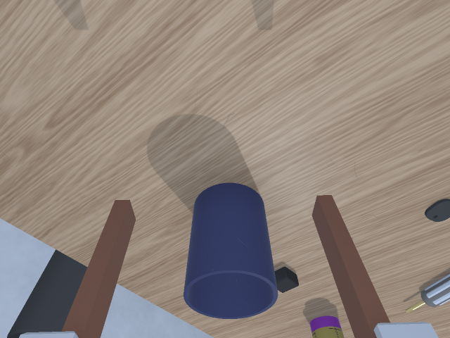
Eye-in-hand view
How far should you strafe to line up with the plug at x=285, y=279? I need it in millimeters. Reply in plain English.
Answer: I need to move sideways to line up with the plug at x=285, y=279, and the move is 73 millimeters right.
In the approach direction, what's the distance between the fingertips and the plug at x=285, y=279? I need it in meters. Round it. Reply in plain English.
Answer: The forward distance from the fingertips along the approach axis to the plug at x=285, y=279 is 0.07 meters.
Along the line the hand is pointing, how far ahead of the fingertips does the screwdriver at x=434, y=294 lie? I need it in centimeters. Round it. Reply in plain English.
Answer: For the fingertips to be even with the screwdriver at x=434, y=294, the arm must advance 7 centimeters.
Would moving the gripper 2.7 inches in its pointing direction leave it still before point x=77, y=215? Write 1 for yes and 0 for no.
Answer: 1
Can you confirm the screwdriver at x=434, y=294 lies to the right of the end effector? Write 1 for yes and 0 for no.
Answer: 1
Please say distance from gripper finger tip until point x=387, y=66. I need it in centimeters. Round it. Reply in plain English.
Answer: From the end effector fingertips to point x=387, y=66 it is 15 centimeters.
